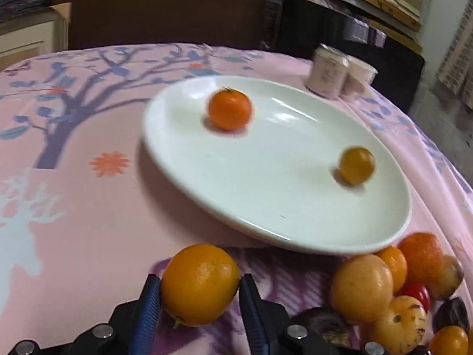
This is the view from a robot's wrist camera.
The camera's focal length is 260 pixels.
Question: I'd like the distance from the camera to the white plate. [mm]
Answer: Its depth is about 187 mm.

Question: I'd like the distance from the camera to the big orange. [mm]
Answer: Its depth is about 107 mm.

Question: Find the true width of the big orange. [mm]
Answer: Something like 39 mm.

